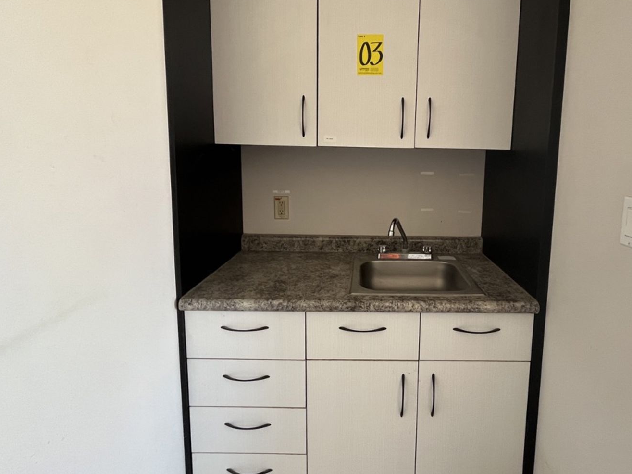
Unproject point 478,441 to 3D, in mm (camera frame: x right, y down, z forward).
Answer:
(600, 730, 1414)

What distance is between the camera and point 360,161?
1881 mm

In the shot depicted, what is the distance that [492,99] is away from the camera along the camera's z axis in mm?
1420

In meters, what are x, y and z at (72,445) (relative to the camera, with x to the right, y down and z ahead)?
(-0.49, 0.43, 0.94)

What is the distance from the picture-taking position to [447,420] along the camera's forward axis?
1.41 metres

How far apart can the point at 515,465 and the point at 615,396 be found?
2.19ft

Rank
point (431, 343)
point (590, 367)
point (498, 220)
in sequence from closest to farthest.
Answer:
point (590, 367) < point (431, 343) < point (498, 220)

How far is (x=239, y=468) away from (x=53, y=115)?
4.28 ft

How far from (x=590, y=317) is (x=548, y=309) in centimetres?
25

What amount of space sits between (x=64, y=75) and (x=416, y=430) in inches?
57.7

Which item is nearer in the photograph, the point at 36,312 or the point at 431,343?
the point at 36,312

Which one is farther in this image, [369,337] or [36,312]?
[369,337]

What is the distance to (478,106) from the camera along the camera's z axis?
1436 mm

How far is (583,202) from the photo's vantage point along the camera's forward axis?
102 centimetres

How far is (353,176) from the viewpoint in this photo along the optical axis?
1904mm

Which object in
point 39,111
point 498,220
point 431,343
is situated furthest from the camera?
point 498,220

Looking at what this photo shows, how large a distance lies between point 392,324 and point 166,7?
1.23 meters

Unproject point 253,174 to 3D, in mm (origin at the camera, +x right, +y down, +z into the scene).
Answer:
(-290, -317, 1954)

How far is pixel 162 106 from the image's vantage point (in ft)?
4.02

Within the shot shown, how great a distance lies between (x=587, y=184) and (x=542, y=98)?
1.20ft

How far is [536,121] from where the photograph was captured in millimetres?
1231

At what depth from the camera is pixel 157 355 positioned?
1293mm

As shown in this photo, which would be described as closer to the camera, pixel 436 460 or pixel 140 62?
pixel 140 62
